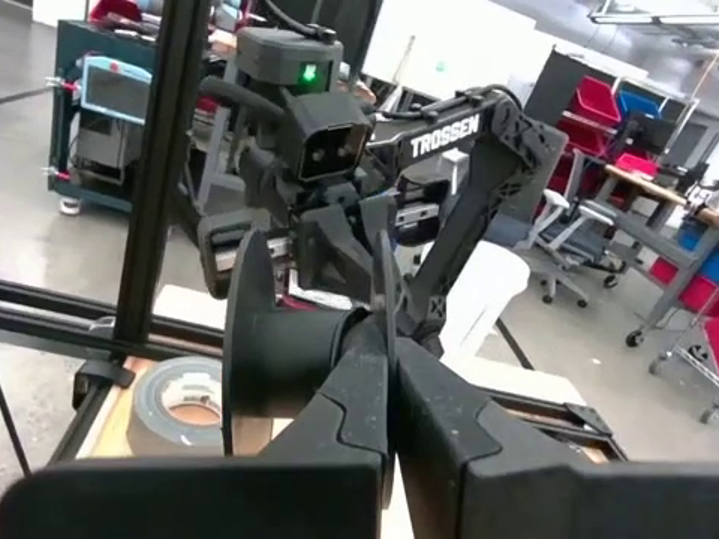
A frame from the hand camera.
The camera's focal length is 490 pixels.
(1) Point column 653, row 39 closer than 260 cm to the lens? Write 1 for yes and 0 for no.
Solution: 0
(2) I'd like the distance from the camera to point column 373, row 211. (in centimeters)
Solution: 31.5 cm.
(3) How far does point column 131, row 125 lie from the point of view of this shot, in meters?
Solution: 2.320 m.
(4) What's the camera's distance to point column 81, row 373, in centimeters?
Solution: 54.7 cm.
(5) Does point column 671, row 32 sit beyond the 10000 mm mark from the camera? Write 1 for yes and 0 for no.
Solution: 0
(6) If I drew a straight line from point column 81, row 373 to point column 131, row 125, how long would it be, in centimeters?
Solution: 211.2 cm.
